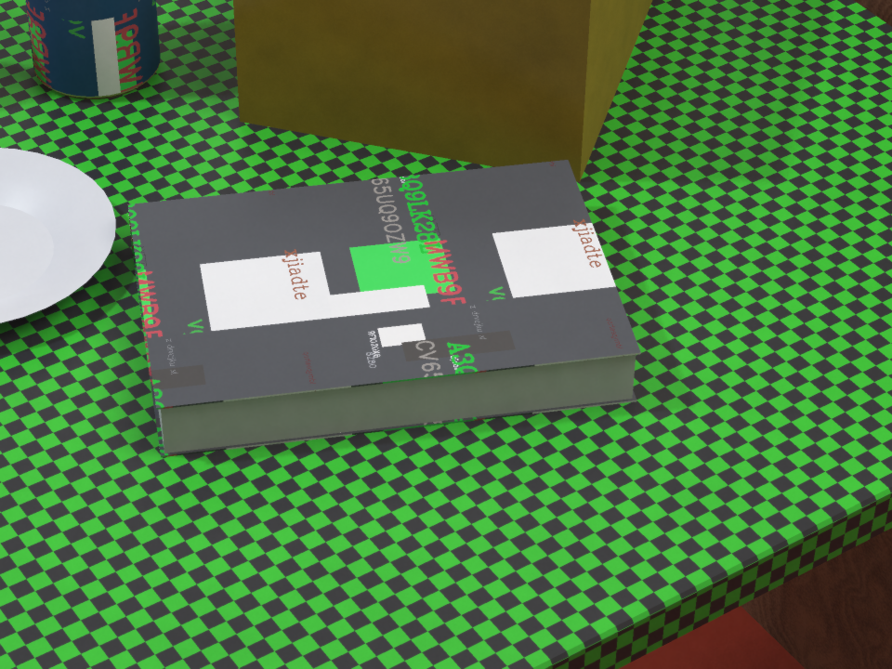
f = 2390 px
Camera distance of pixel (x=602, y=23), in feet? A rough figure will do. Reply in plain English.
The camera sees pixel (x=602, y=23) at a depth of 4ft.
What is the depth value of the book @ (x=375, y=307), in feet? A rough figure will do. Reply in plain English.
The estimated depth of the book @ (x=375, y=307) from the camera is 4ft.
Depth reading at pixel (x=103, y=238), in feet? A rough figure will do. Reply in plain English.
The camera is separated from pixel (x=103, y=238) by 4ft.
